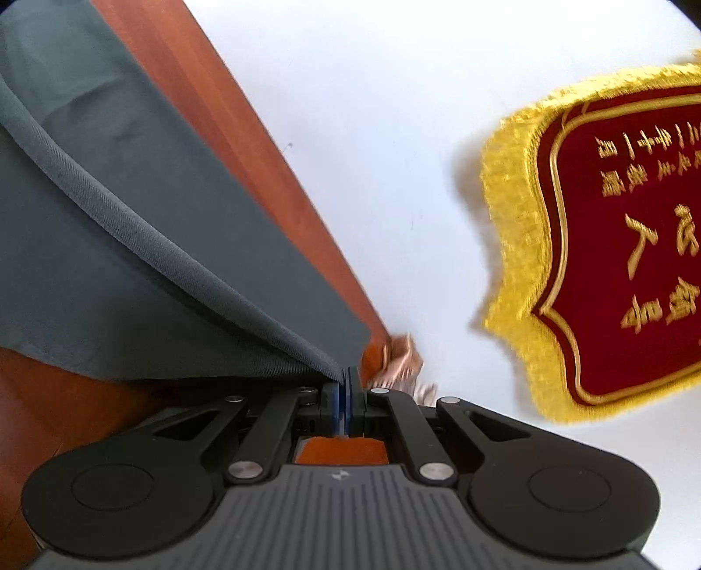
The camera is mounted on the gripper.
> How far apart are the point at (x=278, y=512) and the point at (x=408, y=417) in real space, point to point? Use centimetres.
Just about 4.4 cm.
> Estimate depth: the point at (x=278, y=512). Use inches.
Estimated at 1.7 in.
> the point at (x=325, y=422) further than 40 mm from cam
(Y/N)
Y
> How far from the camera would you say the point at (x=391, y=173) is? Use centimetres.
I'd say 51.3 cm.
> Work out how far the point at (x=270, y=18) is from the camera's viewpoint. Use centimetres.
It's 37.2 cm away.
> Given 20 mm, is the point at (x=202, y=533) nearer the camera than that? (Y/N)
N
